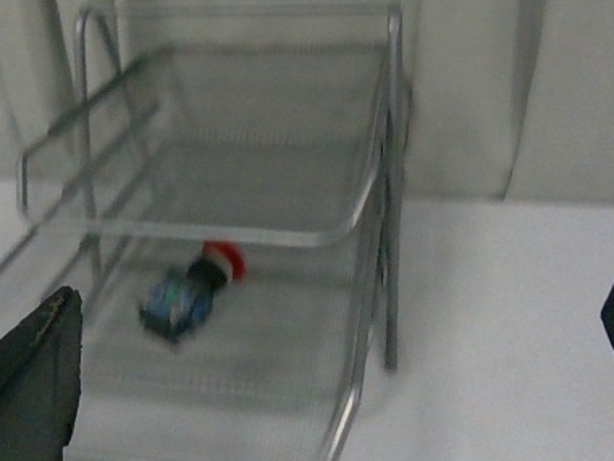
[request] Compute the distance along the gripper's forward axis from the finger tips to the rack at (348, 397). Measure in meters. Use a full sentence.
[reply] Depth-wise, along the approach, the rack at (348, 397) lies in front of the fingers by 0.151 m.
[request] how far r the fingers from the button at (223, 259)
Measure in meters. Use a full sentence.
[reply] From the end effector fingertips to the button at (223, 259) it is 0.373 m.
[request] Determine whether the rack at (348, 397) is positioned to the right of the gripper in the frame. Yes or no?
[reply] yes
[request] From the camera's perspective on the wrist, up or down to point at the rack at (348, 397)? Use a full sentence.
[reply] Seen from the hand camera, aiming at the rack at (348, 397) calls for a shift down.
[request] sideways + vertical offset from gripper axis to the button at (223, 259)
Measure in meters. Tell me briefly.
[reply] You'd move 0.040 m to the left and 0.235 m down.
